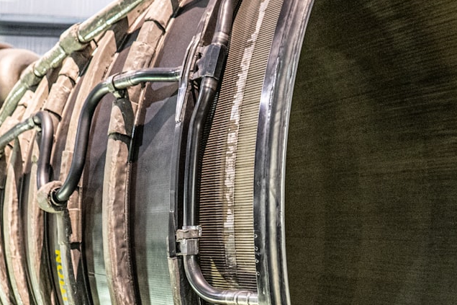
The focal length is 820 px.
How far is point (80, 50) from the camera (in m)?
3.06
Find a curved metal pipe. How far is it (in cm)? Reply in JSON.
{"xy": [90, 113], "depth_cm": 272.1}
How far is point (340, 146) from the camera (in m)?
3.12
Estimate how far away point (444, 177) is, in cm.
297.4
